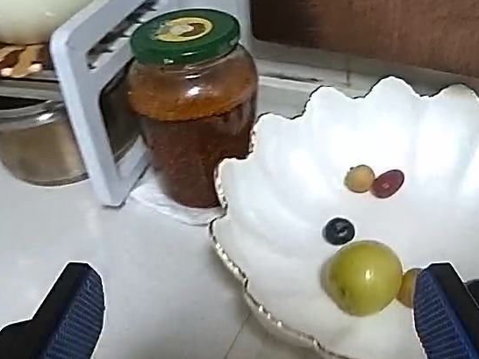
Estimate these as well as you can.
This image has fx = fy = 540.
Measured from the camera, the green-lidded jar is 38.7cm away.
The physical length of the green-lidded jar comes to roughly 16.0cm.
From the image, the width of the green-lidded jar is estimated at 9.4cm.
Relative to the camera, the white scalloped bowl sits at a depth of 44.1cm.
